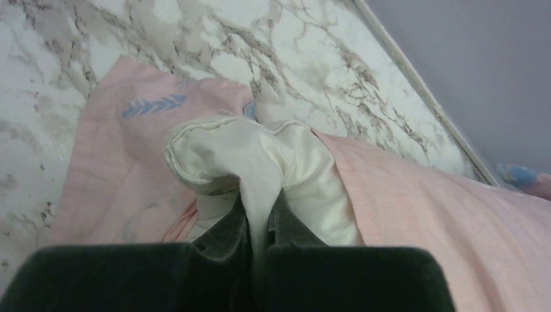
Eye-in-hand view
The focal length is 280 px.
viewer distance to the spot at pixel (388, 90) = 47.2 centimeters
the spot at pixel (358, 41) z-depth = 45.9 centimeters
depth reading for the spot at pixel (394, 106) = 47.2 centimeters
